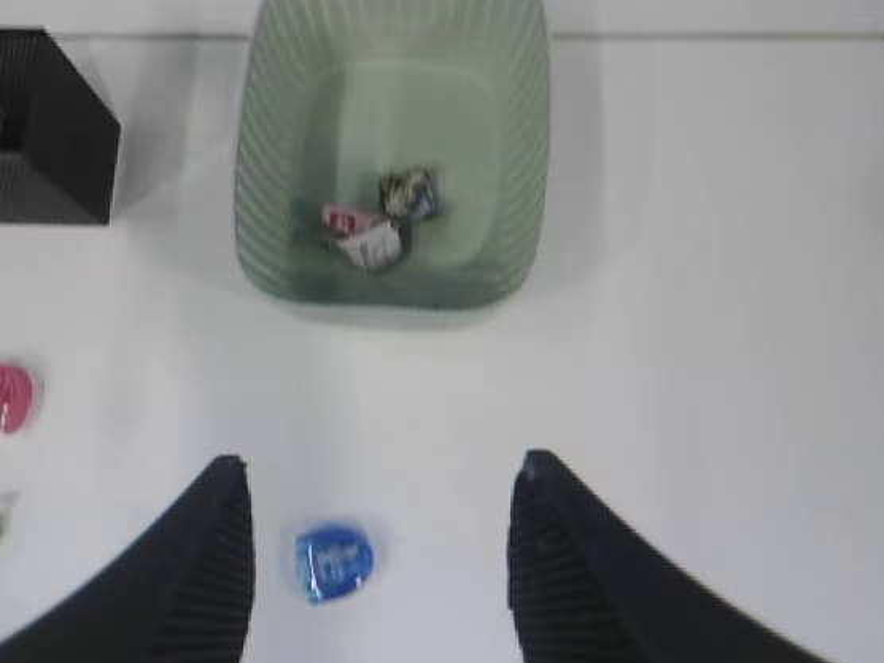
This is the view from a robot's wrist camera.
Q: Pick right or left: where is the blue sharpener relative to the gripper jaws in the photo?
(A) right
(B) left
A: B
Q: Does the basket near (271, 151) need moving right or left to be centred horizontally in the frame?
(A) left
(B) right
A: B
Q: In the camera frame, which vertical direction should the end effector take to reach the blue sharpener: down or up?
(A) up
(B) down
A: B
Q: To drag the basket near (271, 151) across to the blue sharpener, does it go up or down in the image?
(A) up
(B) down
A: B
